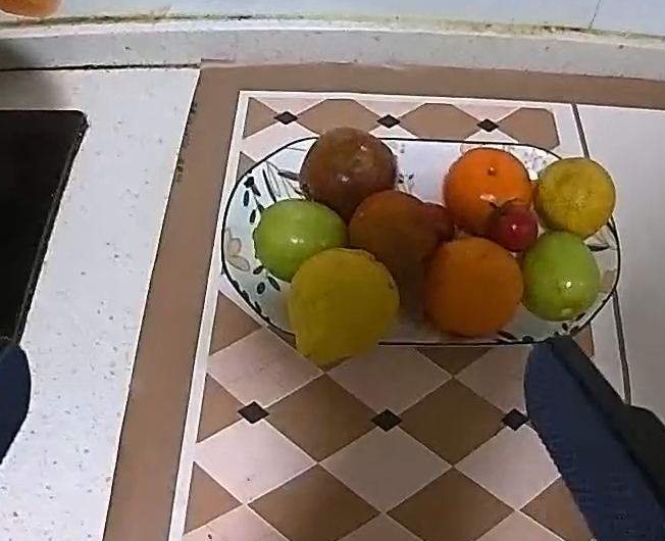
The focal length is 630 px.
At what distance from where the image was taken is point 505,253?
0.383 metres

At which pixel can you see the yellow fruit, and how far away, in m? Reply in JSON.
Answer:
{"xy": [342, 304], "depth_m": 0.340}

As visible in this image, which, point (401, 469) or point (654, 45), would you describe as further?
point (654, 45)

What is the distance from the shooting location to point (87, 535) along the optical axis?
34.9 cm

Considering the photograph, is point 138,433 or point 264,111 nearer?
point 138,433

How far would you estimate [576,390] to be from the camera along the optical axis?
0.102 metres

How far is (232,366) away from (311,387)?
0.053 meters

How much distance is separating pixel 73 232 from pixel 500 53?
1.254ft

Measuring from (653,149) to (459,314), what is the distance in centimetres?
26.3

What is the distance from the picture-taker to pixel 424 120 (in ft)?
1.631

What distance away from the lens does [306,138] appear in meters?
0.455

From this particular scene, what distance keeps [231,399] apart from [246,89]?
10.42 inches

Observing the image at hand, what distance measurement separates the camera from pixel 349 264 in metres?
0.347

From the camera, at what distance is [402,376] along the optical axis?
0.402m

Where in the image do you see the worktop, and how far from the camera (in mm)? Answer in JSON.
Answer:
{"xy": [107, 284], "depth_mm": 430}

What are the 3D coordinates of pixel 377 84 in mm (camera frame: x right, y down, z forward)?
(40, -157, 514)

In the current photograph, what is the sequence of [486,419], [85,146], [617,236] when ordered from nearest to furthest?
[486,419], [617,236], [85,146]

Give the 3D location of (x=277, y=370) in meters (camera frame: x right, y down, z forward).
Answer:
(-0.034, 0.065, 0.403)

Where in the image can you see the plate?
[245, 217]

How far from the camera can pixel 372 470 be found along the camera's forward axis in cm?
37.5

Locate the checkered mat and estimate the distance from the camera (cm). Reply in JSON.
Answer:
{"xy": [331, 488], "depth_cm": 37.0}
